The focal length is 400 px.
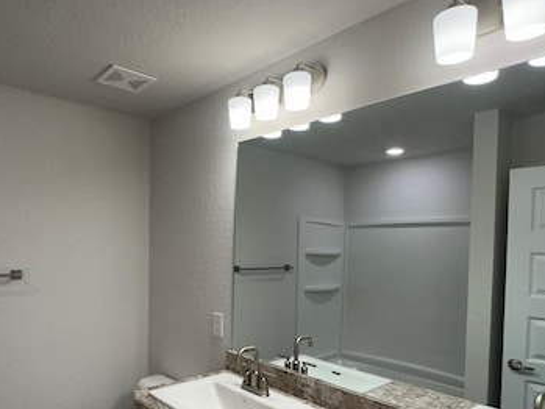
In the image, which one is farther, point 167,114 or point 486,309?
point 167,114

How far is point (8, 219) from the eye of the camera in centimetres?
194

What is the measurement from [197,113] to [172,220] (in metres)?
0.64

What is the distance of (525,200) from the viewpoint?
1.28 meters

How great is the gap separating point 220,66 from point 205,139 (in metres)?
0.43

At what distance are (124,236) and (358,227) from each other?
1511 millimetres

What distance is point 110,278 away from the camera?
7.61 ft

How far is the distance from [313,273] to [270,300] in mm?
270

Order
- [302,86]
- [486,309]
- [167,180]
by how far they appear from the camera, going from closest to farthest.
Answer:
[486,309] → [302,86] → [167,180]

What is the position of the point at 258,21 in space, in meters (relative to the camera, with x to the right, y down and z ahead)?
(-0.07, -0.67, 1.61)

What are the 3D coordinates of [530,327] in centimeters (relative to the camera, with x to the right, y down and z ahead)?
(74, 37, 123)

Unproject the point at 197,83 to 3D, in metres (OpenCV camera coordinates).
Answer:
(-0.40, -0.60, 2.10)

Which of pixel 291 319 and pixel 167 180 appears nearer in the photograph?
pixel 291 319

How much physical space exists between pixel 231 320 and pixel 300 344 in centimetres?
40

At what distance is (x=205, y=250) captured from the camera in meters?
2.14

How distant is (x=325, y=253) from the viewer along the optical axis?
68.3 inches

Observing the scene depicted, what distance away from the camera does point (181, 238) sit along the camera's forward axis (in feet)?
7.53

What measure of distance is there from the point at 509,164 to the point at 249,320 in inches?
48.0

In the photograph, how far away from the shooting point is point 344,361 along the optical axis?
1587mm

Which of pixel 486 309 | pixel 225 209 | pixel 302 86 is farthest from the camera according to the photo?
pixel 225 209

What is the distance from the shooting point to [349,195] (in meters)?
1.65

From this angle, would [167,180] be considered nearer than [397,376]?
No

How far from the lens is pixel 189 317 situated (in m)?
2.18
